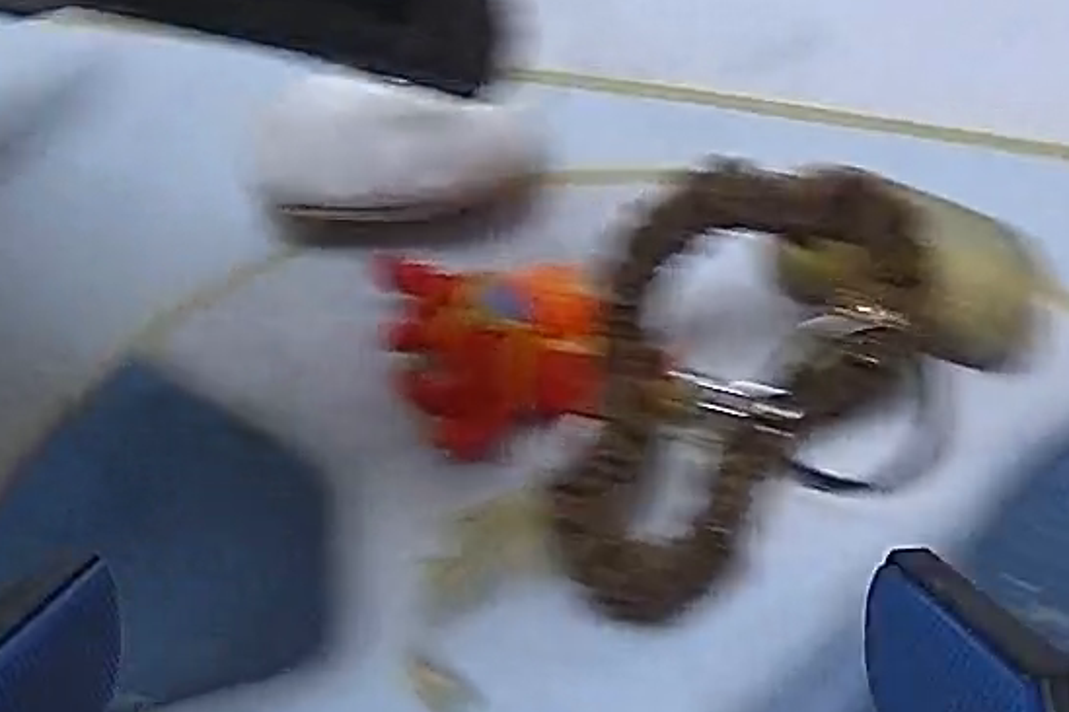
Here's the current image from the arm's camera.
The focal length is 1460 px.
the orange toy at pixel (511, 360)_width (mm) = 37
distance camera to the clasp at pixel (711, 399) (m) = 0.246
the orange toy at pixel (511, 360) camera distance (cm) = 24.9
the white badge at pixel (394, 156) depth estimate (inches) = 10.4
